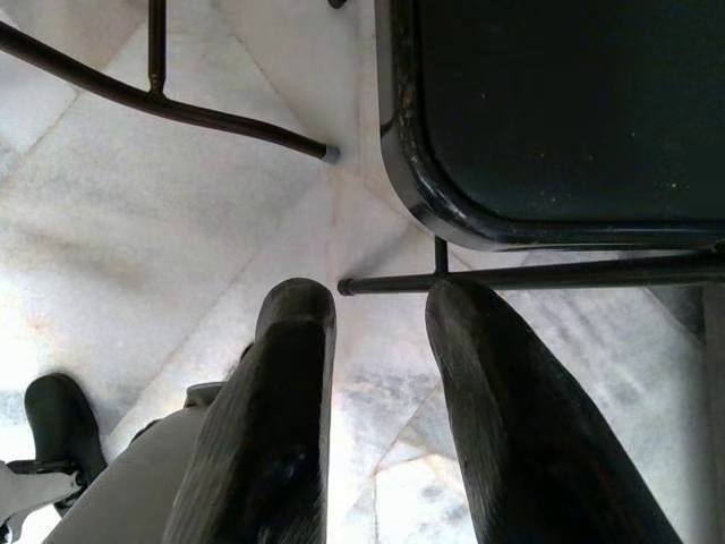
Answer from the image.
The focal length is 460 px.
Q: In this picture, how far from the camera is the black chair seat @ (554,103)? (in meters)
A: Maybe 0.248 meters.
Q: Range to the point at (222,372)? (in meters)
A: It's roughly 0.625 meters from the lens.
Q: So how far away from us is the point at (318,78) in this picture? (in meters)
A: I'd estimate 0.624 meters.
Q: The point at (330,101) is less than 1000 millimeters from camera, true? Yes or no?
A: Yes.
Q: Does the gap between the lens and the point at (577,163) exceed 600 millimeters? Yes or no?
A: No.
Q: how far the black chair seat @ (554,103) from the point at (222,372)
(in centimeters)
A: It's about 53.2 centimeters.
